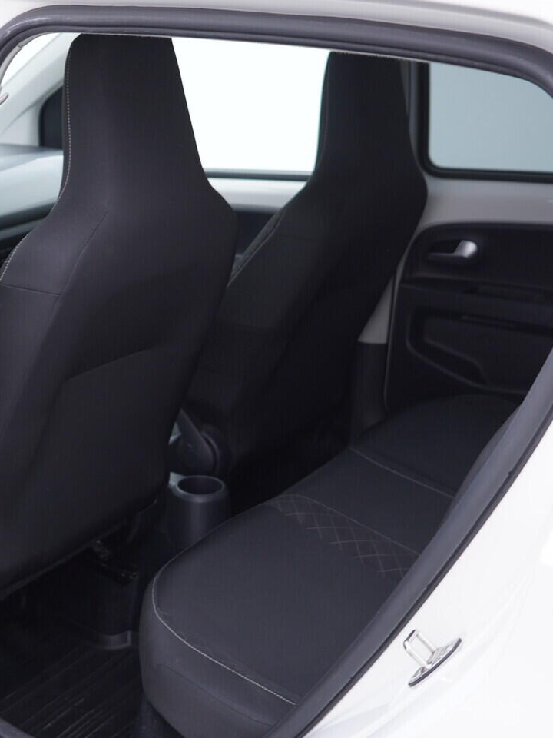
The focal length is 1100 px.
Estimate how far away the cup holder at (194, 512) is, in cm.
193.0
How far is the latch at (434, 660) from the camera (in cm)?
94.0
